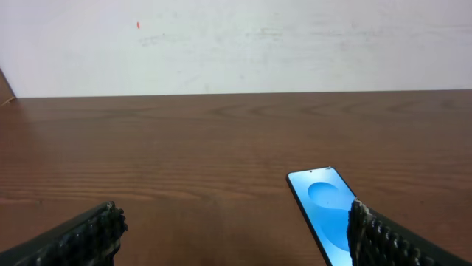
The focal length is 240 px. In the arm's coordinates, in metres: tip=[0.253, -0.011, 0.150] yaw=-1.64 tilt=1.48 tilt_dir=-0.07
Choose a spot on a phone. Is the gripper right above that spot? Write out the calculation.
Phone: pixel (323, 194)
Where the gripper would land: below the image
Gap right in the image ≈ 0.109 m
Gap up in the image ≈ 0.160 m
Image right, in the arm's axes = (cos(yaw), sin(yaw)) = (cos(-1.64), sin(-1.64)) = (-0.069, -0.998)
Image up, in the arm's axes = (-sin(yaw), cos(yaw)) = (0.998, -0.069)
Move = gap right · image right + gap up · image up = 0.109 · (-0.069, -0.998) + 0.160 · (0.998, -0.069) = (0.152, -0.120) m
New position = tip + move = (0.253, -0.011) + (0.152, -0.120) = (0.405, -0.131) m
Length of the move = √(0.152² + (-0.120)²) = 0.194 m
Lined up (within 0.02 m)? 0.194 ≥ 0.02, so no
